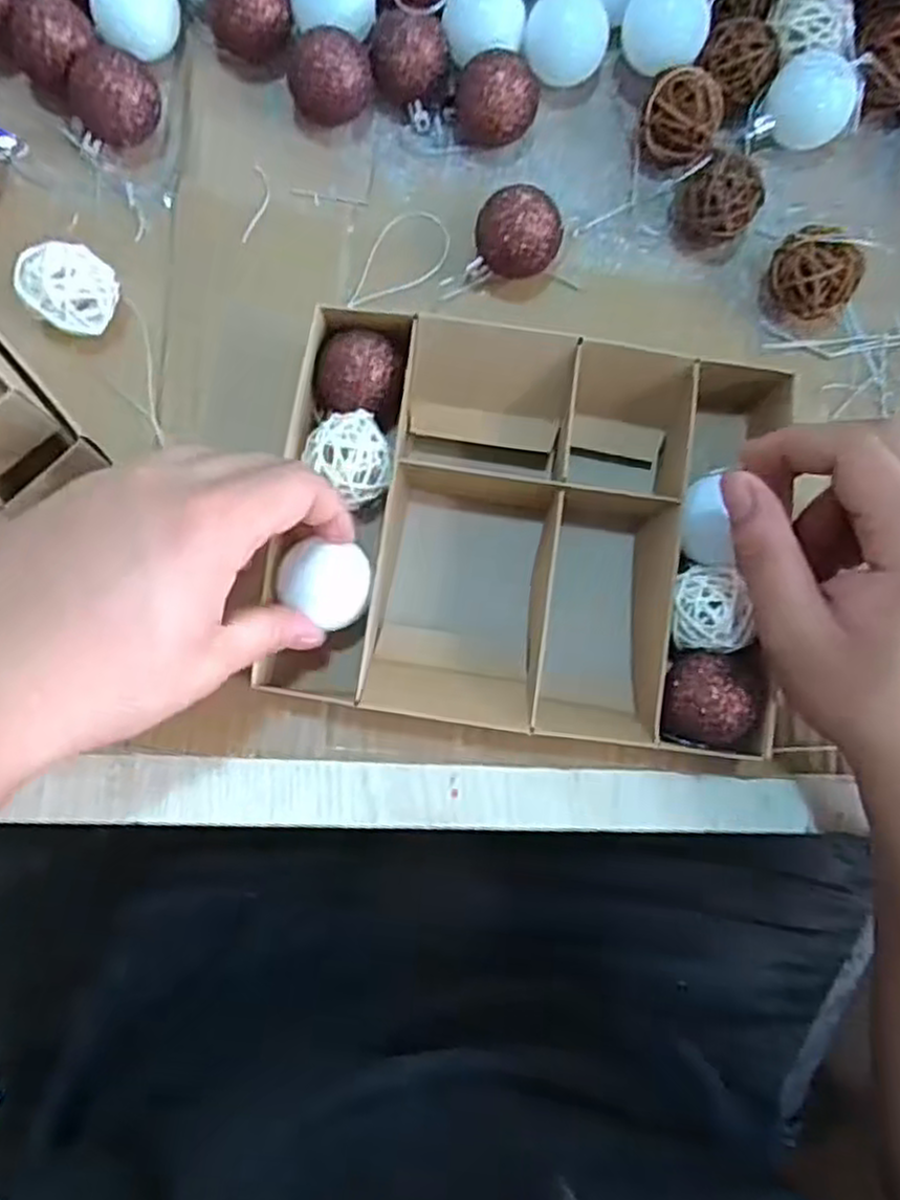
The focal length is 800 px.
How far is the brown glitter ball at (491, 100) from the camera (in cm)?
37.1
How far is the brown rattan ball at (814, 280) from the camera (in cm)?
36.8
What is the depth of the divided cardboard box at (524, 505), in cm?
35.0
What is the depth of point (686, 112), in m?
0.357
